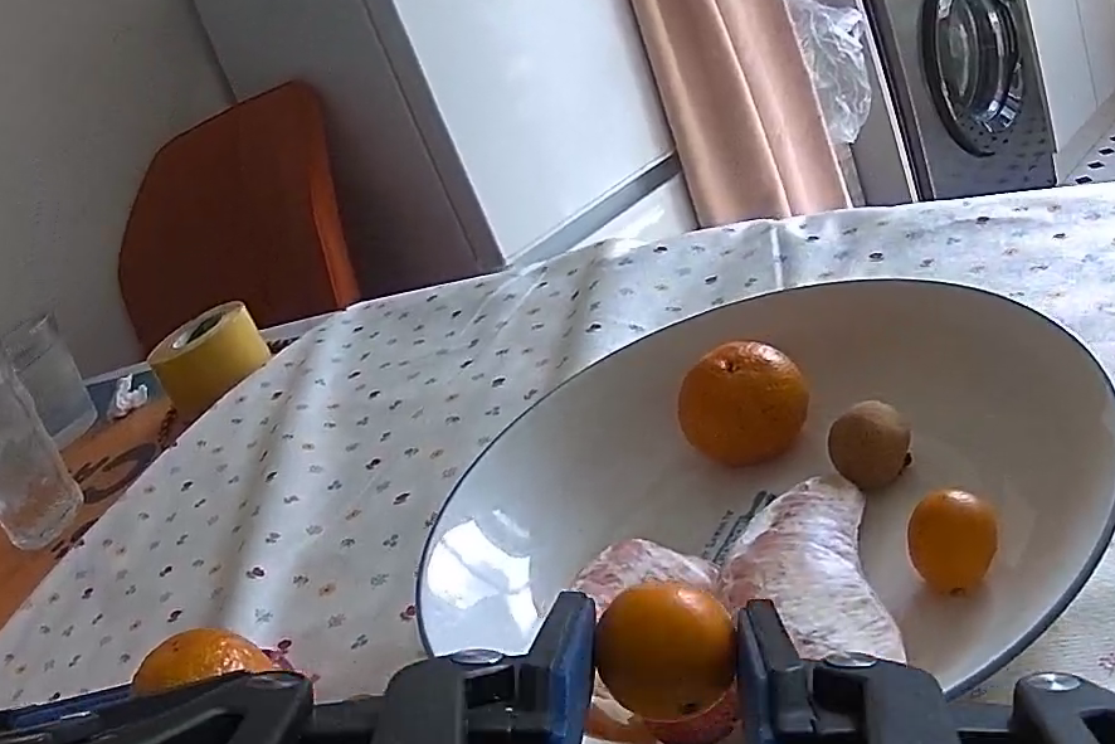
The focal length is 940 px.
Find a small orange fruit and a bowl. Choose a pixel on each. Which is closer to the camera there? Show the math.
Small orange fruit: at (745, 398), depth ≈ 30.0 cm
Bowl: at (1011, 409), depth ≈ 26.6 cm
Comparison: 26.6 < 30.0
Answer: bowl
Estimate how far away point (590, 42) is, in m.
1.123
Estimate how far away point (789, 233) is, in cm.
48.2
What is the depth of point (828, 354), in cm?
32.2
